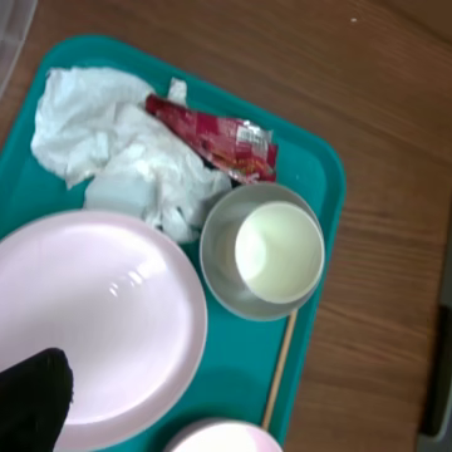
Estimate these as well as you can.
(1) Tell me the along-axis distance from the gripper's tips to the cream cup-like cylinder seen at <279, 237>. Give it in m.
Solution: 0.222
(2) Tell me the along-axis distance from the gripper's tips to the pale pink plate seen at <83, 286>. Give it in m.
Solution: 0.207
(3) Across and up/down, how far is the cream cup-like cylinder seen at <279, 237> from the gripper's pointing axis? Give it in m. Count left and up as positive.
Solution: [-0.010, -0.081]
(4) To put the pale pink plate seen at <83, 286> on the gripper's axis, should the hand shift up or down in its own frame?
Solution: down
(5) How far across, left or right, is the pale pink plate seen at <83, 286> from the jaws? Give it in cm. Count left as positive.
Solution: +15.0
